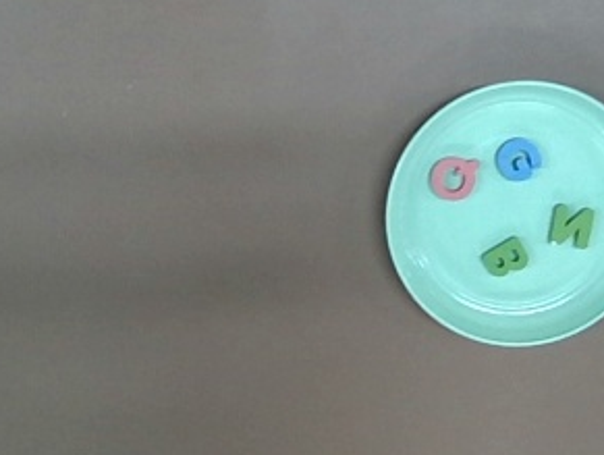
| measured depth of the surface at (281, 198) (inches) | 23.9 |
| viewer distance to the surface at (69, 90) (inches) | 23.8 |
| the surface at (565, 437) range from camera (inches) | 24.8 |
